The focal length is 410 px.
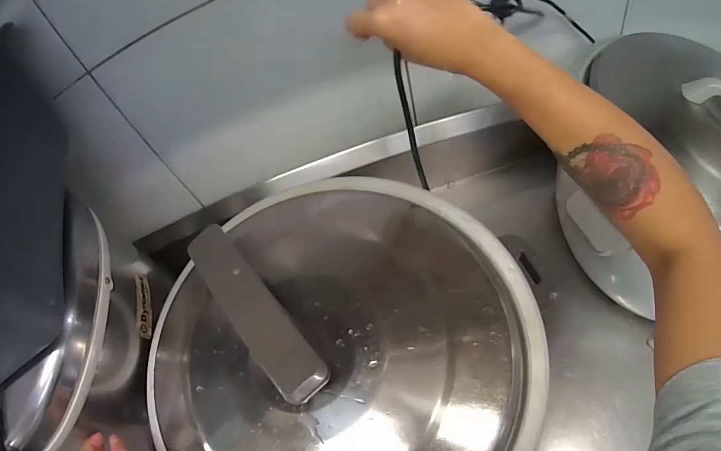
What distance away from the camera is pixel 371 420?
30.2 centimetres

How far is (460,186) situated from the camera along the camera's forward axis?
77.3cm

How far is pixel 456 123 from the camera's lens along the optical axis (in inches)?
25.72

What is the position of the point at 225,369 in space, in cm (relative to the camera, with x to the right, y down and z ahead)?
(-12.9, 13.1, 35.6)

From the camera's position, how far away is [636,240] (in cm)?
25.1

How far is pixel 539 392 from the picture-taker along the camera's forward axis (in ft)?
1.044

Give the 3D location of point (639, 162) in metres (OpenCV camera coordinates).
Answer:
(0.186, -0.050, 0.231)

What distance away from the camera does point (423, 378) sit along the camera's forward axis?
311 millimetres

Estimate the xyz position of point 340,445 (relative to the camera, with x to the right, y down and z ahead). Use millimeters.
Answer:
(-18, 175, 297)

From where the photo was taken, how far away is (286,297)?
1.227 ft

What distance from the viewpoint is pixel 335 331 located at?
0.342m

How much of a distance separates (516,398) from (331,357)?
0.533 feet

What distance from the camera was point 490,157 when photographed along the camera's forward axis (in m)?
0.847
